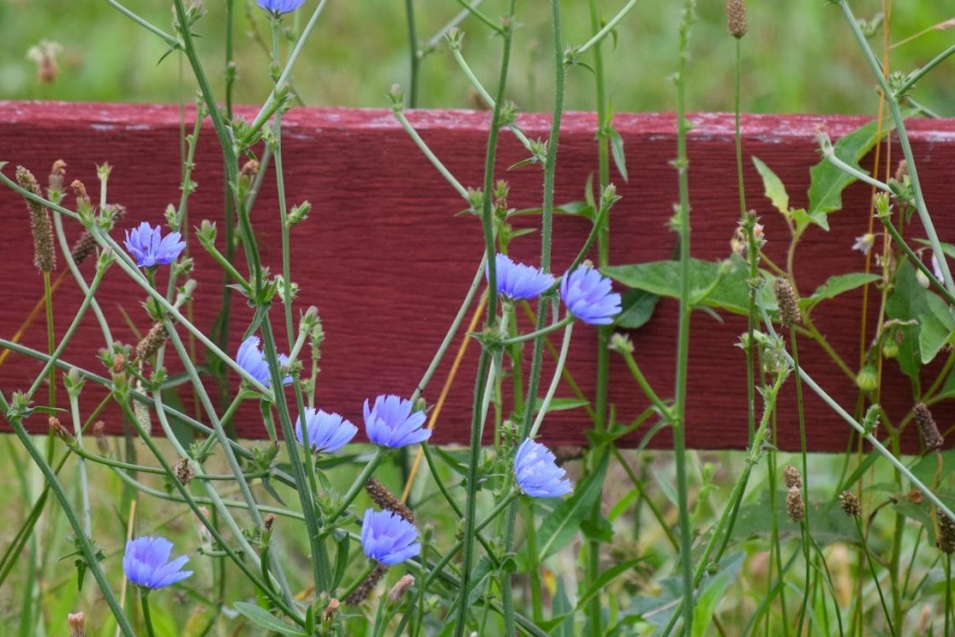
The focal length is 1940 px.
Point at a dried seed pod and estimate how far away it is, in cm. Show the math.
Pixel: (38, 223)
Opposite edges: (25, 166), (50, 272)
Span in pixels = sqrt((50 - 25)^2 + (272 - 166)^2) = 109 px
True span: about 4.8 cm
Depth = focal length * true span / span in pixels = 1940 * 4.8 / 109 = 85.4 cm
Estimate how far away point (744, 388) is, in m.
0.985
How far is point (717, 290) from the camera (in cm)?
88.9
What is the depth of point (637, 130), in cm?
96.8
